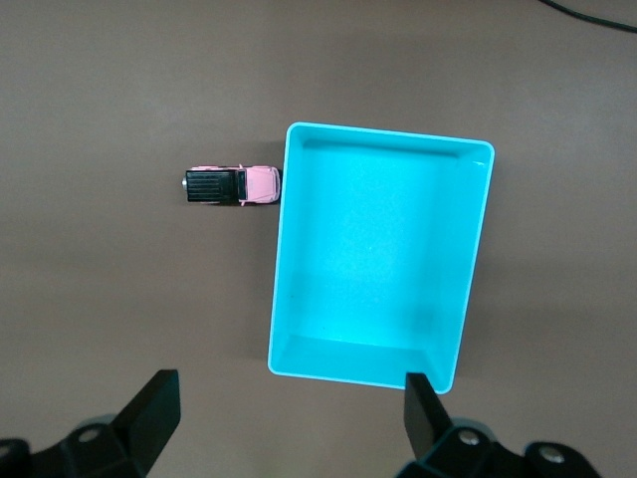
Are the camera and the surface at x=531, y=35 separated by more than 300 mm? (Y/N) Y
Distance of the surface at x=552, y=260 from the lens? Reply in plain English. The surface at x=552, y=260 has a depth from the camera of 55.6 cm.
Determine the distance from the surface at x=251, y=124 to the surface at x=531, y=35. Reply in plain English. The real-world distance between the surface at x=251, y=124 and the surface at x=531, y=35 is approximately 39.5 cm.
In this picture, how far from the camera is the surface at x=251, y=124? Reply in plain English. The surface at x=251, y=124 lies at roughly 54.7 cm from the camera.
